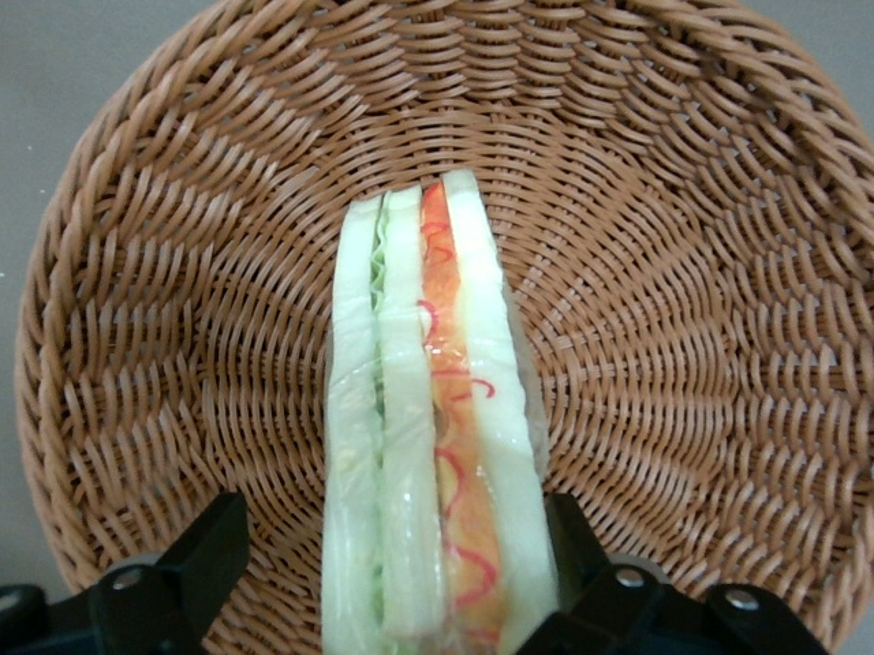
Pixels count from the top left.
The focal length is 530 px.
Operator: Give the straight-line distance between the sandwich located at column 437, row 450 and the tool tip. [centimeters]
Robot: 5.2cm
